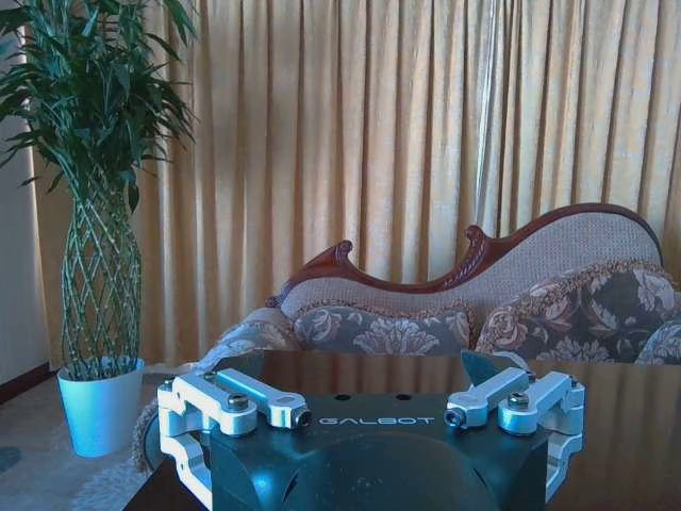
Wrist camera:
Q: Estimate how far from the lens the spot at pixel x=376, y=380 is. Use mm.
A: roughly 563 millimetres
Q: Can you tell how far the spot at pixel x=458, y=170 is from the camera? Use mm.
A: roughly 2293 millimetres
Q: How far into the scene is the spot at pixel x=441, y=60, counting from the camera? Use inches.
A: roughly 88.4 inches
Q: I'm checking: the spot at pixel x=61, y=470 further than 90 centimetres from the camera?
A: yes
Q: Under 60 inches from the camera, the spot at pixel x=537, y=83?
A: no
